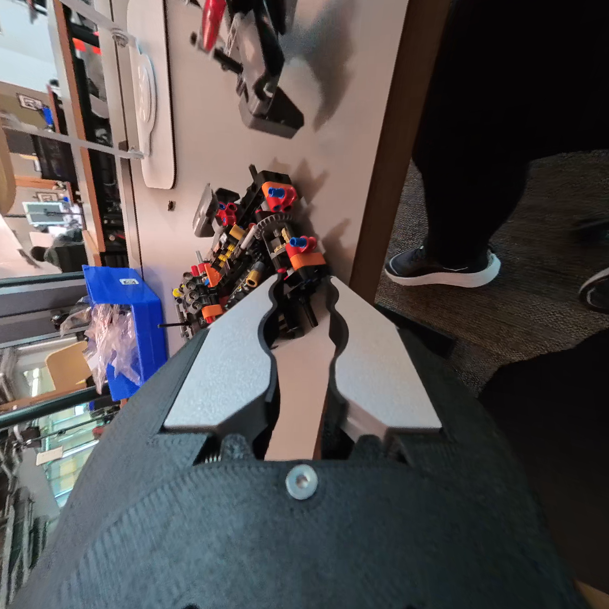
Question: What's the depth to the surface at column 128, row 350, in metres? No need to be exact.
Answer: 0.53 m, roughly.

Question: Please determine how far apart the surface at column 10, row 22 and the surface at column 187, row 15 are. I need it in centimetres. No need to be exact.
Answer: Roughly 770 cm in a straight line.

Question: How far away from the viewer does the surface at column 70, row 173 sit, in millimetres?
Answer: The surface at column 70, row 173 sits about 2782 mm away.

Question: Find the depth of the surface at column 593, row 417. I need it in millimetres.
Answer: I'd estimate 163 mm.

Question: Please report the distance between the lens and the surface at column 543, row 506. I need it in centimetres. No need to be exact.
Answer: 18 cm, roughly.

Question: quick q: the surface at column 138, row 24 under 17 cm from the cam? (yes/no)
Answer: no

